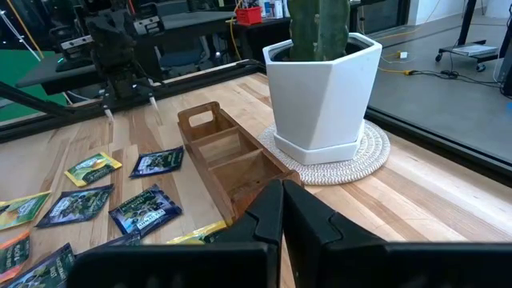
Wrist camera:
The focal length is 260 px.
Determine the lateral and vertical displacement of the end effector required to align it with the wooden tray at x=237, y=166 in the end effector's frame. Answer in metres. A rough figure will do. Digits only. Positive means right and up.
-0.04, -0.08
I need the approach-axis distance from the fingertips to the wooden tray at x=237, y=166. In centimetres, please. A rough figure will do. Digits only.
18
